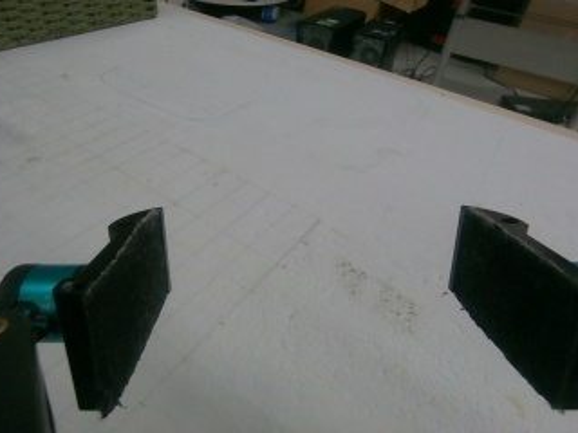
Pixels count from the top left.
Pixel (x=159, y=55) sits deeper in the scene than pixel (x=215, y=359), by 25.7cm.
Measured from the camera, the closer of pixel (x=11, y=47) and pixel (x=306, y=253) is pixel (x=306, y=253).
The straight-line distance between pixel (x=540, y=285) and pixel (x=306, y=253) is 15.6cm.
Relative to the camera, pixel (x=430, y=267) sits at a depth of 22.9cm.
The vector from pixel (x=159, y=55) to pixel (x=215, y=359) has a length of 37.0cm.
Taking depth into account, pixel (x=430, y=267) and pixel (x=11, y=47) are 45.9cm apart.
